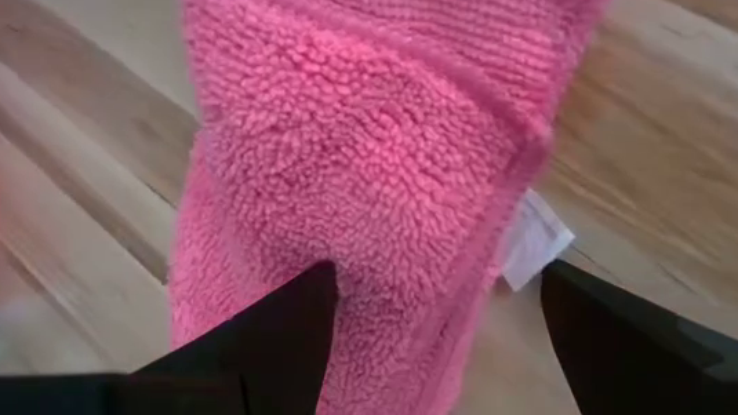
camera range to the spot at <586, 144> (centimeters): 9.4
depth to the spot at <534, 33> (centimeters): 9.1
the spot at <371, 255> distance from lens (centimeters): 12.4
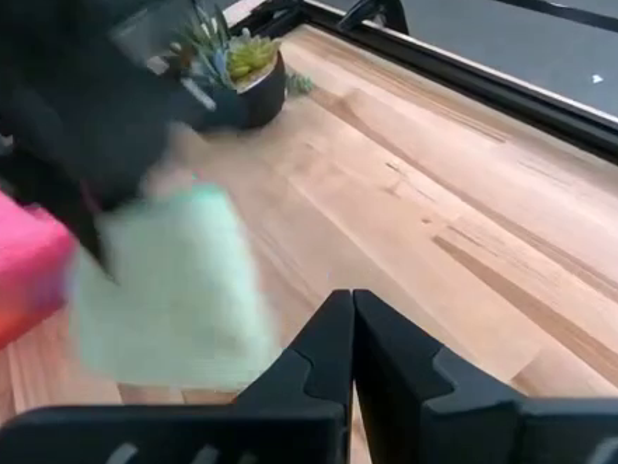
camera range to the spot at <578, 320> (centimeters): 28.5
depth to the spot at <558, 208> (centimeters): 33.8
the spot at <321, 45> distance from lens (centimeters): 59.2
